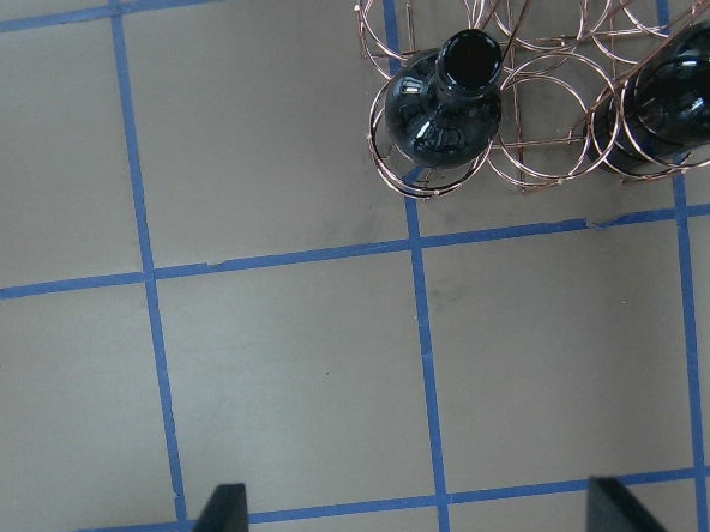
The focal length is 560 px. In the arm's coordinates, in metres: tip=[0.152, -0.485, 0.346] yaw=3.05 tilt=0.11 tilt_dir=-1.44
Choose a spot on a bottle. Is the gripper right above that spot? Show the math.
Bottle: at (426, 131)
Where the gripper would land: (395, 347)
Error right in the picture ≈ 0.018 m
Error up in the picture ≈ 0.146 m
Picture right, in the arm's axes = (cos(yaw), sin(yaw)) = (cos(3.05), sin(3.05)) = (-0.996, 0.091)
Picture up, in the arm's axes = (-sin(yaw), cos(yaw)) = (-0.091, -0.996)
Move = error right · picture right + error up · picture up = 0.018 · (-0.996, 0.091) + 0.146 · (-0.091, -0.996) = (-0.031, -0.144) m
Goal = tip + move = (0.152, -0.485) + (-0.031, -0.144) = (0.121, -0.629) m
Length of the move = √((-0.031)² + (-0.144)²) = 0.147 m
Lined up (within 0.02 m)? 0.147 ≥ 0.02, so no
